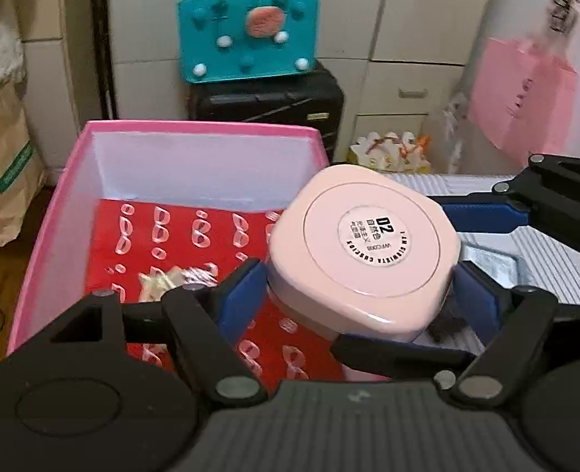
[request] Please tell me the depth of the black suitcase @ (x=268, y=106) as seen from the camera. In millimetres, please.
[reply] 863 mm
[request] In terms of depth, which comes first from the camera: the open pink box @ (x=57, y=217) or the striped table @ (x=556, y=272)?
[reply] the open pink box
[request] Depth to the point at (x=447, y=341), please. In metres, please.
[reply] 0.344 m
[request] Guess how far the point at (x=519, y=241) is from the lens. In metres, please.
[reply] 0.440 m
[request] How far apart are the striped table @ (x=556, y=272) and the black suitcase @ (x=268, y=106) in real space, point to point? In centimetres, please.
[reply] 66.4 cm
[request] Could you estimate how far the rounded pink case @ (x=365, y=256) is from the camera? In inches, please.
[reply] 6.0 in
